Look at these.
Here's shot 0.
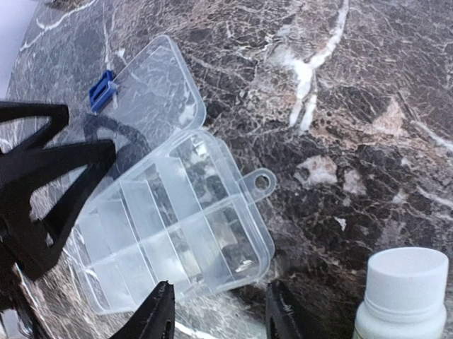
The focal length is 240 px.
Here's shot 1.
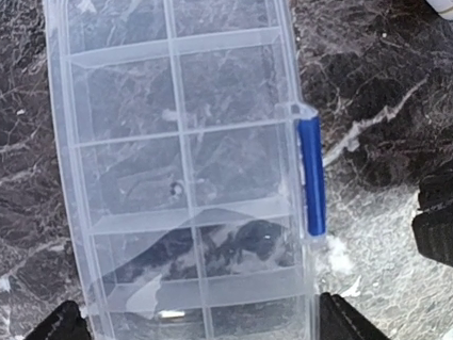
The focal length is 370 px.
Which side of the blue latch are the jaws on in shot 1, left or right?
left
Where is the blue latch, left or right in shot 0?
left
